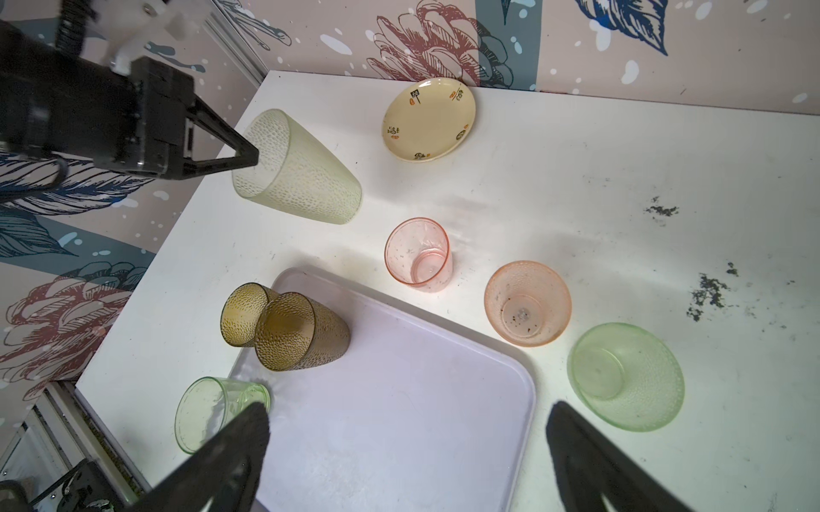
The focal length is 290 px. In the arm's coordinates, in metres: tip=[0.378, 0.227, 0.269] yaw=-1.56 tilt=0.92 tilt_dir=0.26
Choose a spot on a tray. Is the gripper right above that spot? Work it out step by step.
Tray: pixel (422, 355)
Going straight down, the gripper lands at: (482, 399)
Offset right in the image ≈ -0.067 m
Offset up in the image ≈ 0.045 m
Image right, in the arm's axes = (cos(yaw), sin(yaw)) = (cos(-1.56), sin(-1.56)) = (0.011, -1.000)
Image up, in the arm's axes = (-sin(yaw), cos(yaw)) = (1.000, 0.011)
Move = offset right · image right + offset up · image up = -0.067 · (0.011, -1.000) + 0.045 · (1.000, 0.011) = (0.044, 0.067) m
New position = tip + move = (0.378, 0.227) + (0.044, 0.067) = (0.422, 0.294) m
Length of the move = √(0.044² + 0.067²) = 0.080 m
Lined up (within 0.02 m)? 0.080 ≥ 0.02, so no
